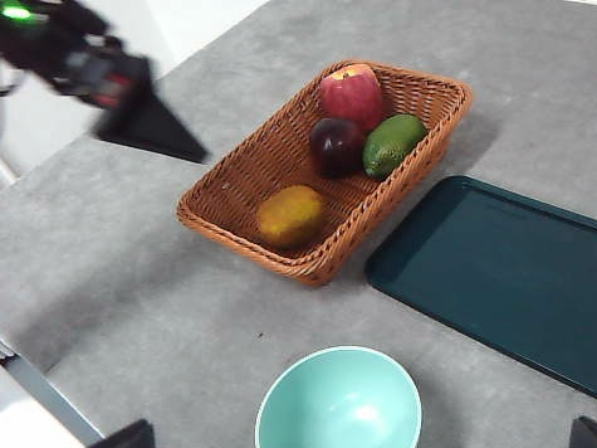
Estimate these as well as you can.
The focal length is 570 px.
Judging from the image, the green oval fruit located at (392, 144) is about 7 centimeters long.
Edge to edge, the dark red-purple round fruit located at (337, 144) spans 5 centimeters.
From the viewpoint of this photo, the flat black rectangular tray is 49 centimeters away.
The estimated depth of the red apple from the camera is 60 centimeters.
